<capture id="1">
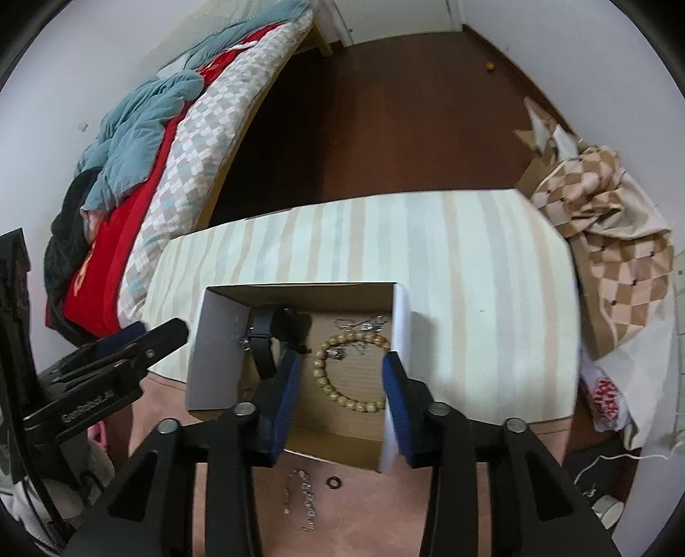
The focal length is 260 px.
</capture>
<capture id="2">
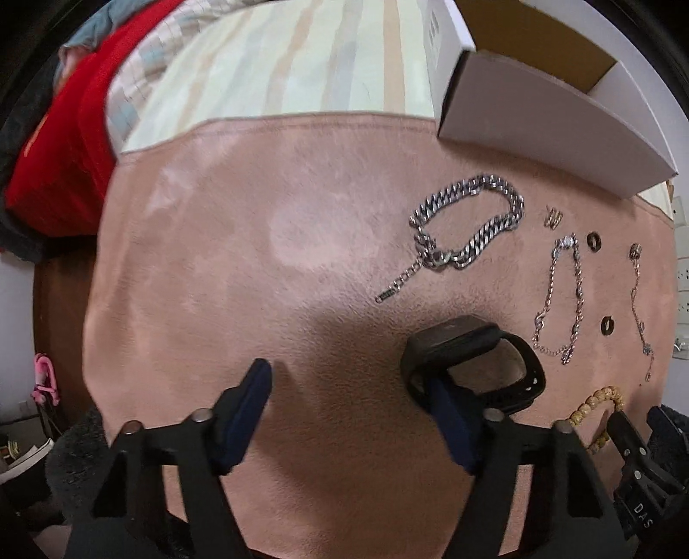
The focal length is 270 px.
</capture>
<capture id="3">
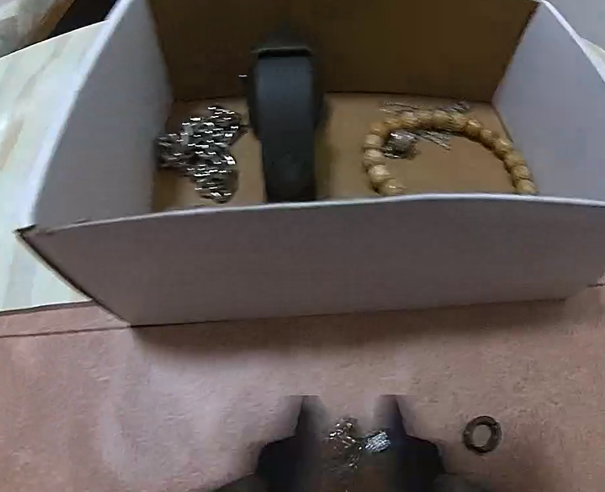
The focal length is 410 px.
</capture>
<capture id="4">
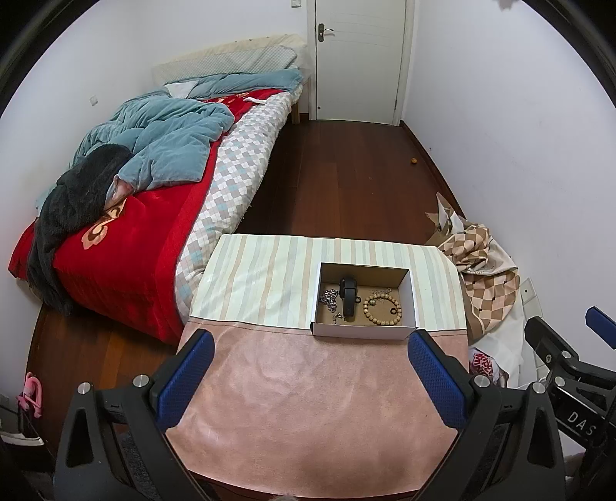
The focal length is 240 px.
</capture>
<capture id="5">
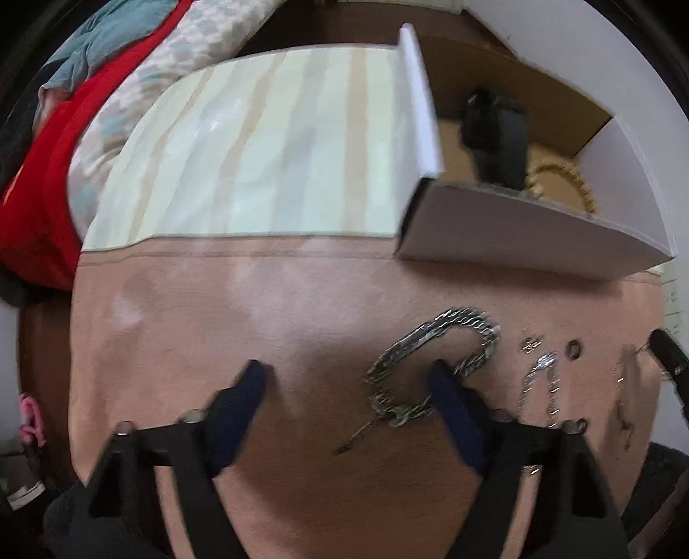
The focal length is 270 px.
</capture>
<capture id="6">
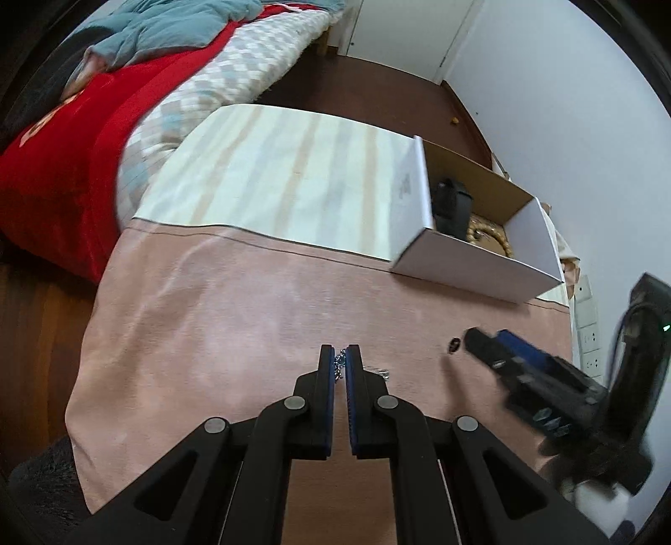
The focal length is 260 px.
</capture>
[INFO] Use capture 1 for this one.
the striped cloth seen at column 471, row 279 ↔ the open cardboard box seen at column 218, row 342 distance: 23.8 centimeters
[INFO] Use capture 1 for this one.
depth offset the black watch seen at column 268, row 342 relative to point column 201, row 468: -3.6 centimeters
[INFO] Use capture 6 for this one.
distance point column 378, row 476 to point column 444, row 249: 18.0 centimeters
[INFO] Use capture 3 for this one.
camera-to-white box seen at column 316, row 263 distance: 10.0 centimeters
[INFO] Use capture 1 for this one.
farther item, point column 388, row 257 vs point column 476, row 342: Point column 388, row 257
